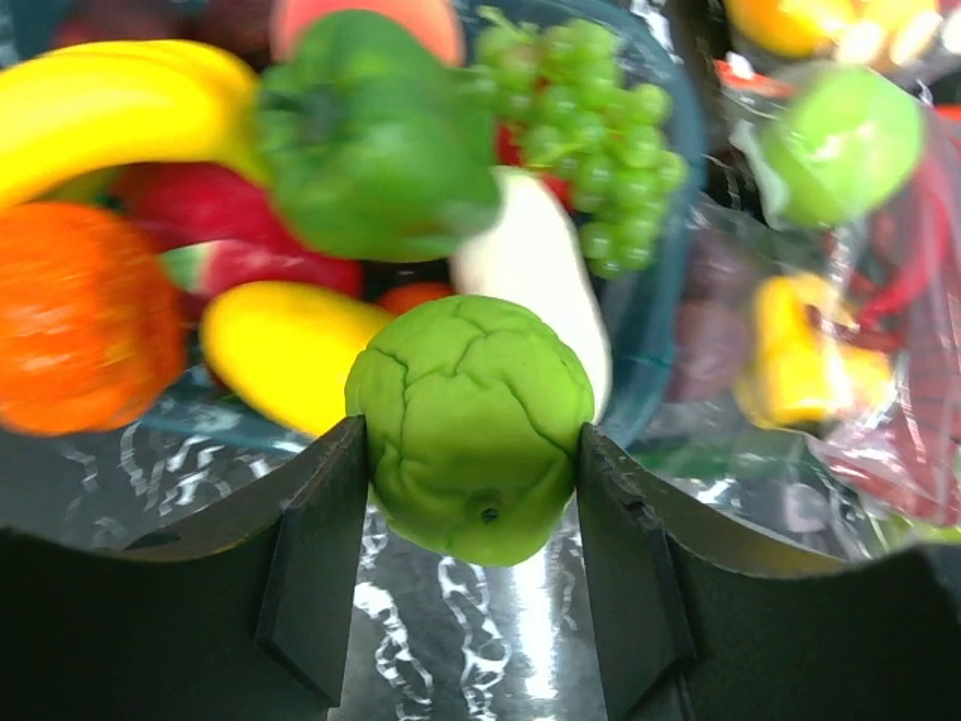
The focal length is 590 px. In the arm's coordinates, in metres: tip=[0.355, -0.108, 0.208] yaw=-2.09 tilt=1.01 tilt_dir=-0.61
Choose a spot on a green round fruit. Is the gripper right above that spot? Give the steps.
Green round fruit: pixel (469, 413)
Spot straight below the gripper: (475, 441)
Offset right in the picture ≈ -0.004 m
Offset up in the picture ≈ 0.006 m
Picture right, in the arm's axes = (cos(yaw), sin(yaw)) = (cos(-2.09), sin(-2.09)) = (-0.496, -0.868)
Picture up, in the arm's axes = (-sin(yaw), cos(yaw)) = (0.868, -0.496)
Move = offset right × picture right + offset up × picture up = -0.004 × (-0.496, -0.868) + 0.006 × (0.868, -0.496) = (0.007, 0.000) m
New position = tip + move = (0.355, -0.108) + (0.007, 0.000) = (0.362, -0.108) m
Distance to move = √(0.007² + 0.000²) = 0.007 m
Lined up (within 0.02 m)? 0.007 < 0.02, so yes
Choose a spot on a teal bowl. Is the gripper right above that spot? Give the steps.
Teal bowl: pixel (650, 328)
Spot straight below the gripper: (475, 441)
Offset right in the picture ≈ 0.099 m
Offset up in the picture ≈ 0.055 m
Picture right, in the arm's axes = (cos(yaw), sin(yaw)) = (cos(-2.09), sin(-2.09)) = (-0.496, -0.868)
Picture up, in the arm's axes = (-sin(yaw), cos(yaw)) = (0.868, -0.496)
Move = offset right × picture right + offset up × picture up = 0.099 × (-0.496, -0.868) + 0.055 × (0.868, -0.496) = (-0.001, -0.113) m
New position = tip + move = (0.355, -0.108) + (-0.001, -0.113) = (0.354, -0.221) m
Distance to move = √((-0.001)² + (-0.113)²) = 0.113 m
Lined up (within 0.02 m)? 0.113 ≥ 0.02, so no
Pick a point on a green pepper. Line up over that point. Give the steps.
Green pepper: pixel (376, 150)
Spot straight below the gripper: (475, 441)
Offset right in the picture ≈ -0.029 m
Offset up in the picture ≈ 0.087 m
Picture right, in the arm's axes = (cos(yaw), sin(yaw)) = (cos(-2.09), sin(-2.09)) = (-0.496, -0.868)
Picture up, in the arm's axes = (-sin(yaw), cos(yaw)) = (0.868, -0.496)
Move = offset right × picture right + offset up × picture up = -0.029 × (-0.496, -0.868) + 0.087 × (0.868, -0.496) = (0.090, -0.018) m
New position = tip + move = (0.355, -0.108) + (0.090, -0.018) = (0.445, -0.126) m
Distance to move = √(0.090² + (-0.018)²) = 0.092 m
Lined up before moving (within 0.02 m)? 0.092 ≥ 0.02, so no
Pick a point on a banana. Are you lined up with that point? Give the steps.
Banana: pixel (105, 90)
Spot straight below the gripper: (475, 441)
Offset right in the picture ≈ -0.119 m
Offset up in the picture ≈ 0.113 m
Picture right, in the arm's axes = (cos(yaw), sin(yaw)) = (cos(-2.09), sin(-2.09)) = (-0.496, -0.868)
Picture up, in the arm's axes = (-sin(yaw), cos(yaw)) = (0.868, -0.496)
Move = offset right × picture right + offset up × picture up = -0.119 × (-0.496, -0.868) + 0.113 × (0.868, -0.496) = (0.157, 0.047) m
New position = tip + move = (0.355, -0.108) + (0.157, 0.047) = (0.512, -0.061) m
Distance to move = √(0.157² + 0.047²) = 0.164 m
Lined up (within 0.02 m)? 0.164 ≥ 0.02, so no
